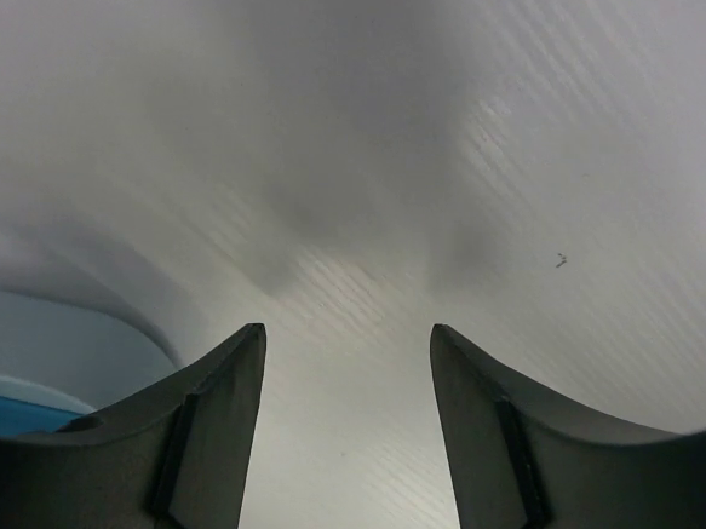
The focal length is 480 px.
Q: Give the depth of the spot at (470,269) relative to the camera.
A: Approx. 15.3 cm.
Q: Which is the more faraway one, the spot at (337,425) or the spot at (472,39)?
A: The spot at (337,425).
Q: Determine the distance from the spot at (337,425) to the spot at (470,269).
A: Approx. 8.3 cm.
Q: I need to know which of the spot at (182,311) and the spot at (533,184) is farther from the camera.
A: The spot at (182,311).
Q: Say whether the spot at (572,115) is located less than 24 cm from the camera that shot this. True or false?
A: True.
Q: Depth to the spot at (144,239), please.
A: Approx. 15.0 cm.
